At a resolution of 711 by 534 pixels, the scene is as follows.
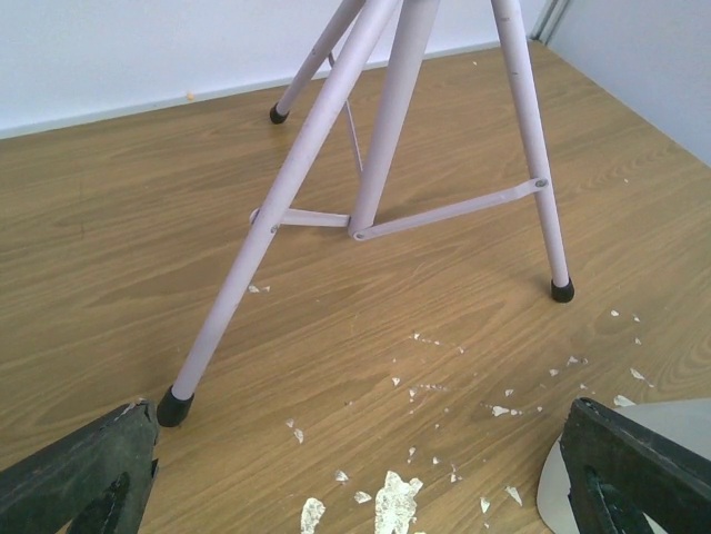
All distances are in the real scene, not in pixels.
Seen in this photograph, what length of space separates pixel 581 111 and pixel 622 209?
0.20m

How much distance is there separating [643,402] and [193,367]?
1.178 ft

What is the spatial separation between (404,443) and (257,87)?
0.44 metres

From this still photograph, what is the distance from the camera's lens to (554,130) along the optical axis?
1.921 feet

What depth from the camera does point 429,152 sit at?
509mm

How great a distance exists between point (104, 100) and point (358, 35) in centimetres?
38.1

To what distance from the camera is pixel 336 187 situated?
0.45m

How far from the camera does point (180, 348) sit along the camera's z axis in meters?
0.32

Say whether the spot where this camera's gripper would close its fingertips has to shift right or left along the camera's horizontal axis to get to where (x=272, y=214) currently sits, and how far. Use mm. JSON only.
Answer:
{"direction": "left", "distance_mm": 43}

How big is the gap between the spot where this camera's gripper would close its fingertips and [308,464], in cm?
22.0

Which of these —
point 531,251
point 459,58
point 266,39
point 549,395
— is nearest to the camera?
point 549,395

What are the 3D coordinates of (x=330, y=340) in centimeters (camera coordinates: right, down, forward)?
(-1.9, 5.5, 34.8)

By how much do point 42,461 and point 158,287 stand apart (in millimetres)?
302

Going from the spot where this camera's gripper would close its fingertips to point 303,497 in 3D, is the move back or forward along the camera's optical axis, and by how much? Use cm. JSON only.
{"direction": "forward", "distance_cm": 18.4}

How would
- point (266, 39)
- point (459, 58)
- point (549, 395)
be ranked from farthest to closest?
point (459, 58) → point (266, 39) → point (549, 395)

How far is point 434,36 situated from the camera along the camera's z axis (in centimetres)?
64.7

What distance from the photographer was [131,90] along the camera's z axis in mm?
467

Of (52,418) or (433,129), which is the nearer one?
(52,418)

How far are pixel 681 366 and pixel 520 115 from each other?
29.5 cm

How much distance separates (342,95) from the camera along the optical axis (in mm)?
206

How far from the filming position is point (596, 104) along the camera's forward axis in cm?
64.7

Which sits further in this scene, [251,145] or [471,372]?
[251,145]

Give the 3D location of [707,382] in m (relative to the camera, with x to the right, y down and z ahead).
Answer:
(0.316, 0.099, 0.386)

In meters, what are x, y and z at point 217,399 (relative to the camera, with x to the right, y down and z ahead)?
(-0.096, 0.090, 0.306)

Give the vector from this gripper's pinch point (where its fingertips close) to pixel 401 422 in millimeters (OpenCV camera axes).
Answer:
(34, 76, 224)

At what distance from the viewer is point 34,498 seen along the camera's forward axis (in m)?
0.06

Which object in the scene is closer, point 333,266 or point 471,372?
point 471,372
